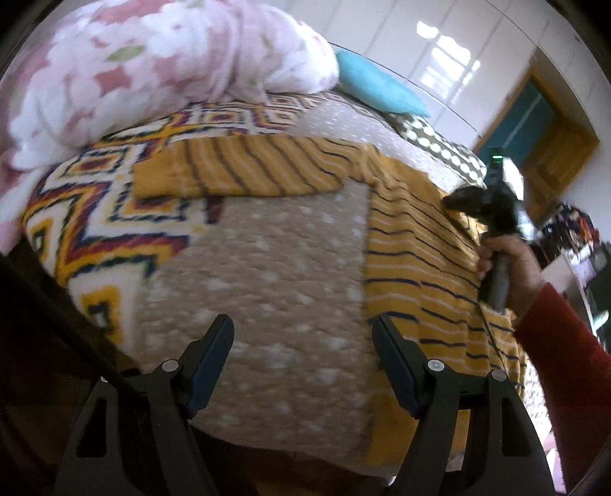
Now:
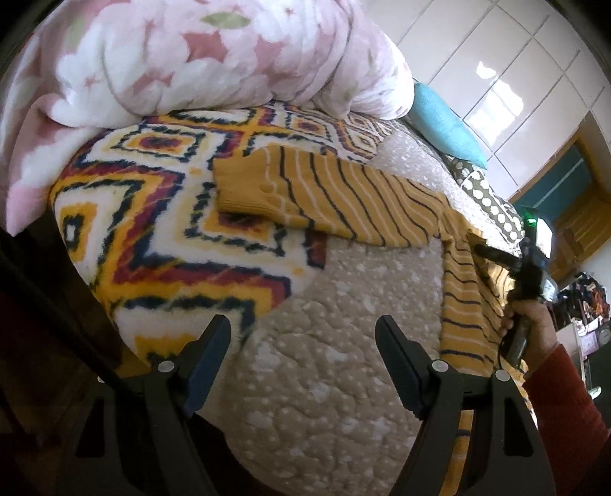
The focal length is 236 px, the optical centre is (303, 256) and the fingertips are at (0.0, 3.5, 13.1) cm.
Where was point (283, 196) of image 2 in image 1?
[186, 176]
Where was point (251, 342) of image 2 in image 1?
[149, 282]
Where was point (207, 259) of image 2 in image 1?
[124, 232]
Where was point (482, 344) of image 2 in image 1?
[420, 270]
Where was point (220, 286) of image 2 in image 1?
[132, 248]
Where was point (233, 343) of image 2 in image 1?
[137, 286]
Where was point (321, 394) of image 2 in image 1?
[204, 318]
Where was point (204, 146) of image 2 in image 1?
[128, 157]
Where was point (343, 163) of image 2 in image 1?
[249, 138]
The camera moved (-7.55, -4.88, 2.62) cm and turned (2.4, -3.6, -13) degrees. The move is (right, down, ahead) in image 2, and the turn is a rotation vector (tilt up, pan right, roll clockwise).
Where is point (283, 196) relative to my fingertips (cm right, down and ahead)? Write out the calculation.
Match in image 1: (186, 176)
Lens distortion: too large to triangulate
Depth ≈ 21.0 cm
Right of the camera ≈ -1.8 cm
Down from the camera ≈ -5.5 cm
Offset = (right, down, depth) - fingertips = (-1.8, -5.5, 21.0) - (0.0, 3.5, 13.1) = (-1.8, -9.0, 7.9) cm
Between the fingers? no
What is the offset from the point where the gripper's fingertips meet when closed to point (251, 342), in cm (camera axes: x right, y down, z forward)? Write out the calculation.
Match in image 1: (149, 282)
Lens distortion: too large to triangulate
Depth ≈ 12.4 cm
Right of the camera ≈ -3.0 cm
Down from the camera ≈ 4.9 cm
Offset = (right, down, depth) - fingertips = (-3.0, 4.9, 12.4) - (0.0, 3.5, 13.1) = (-3.0, 1.4, -0.7) cm
Between the fingers? maybe
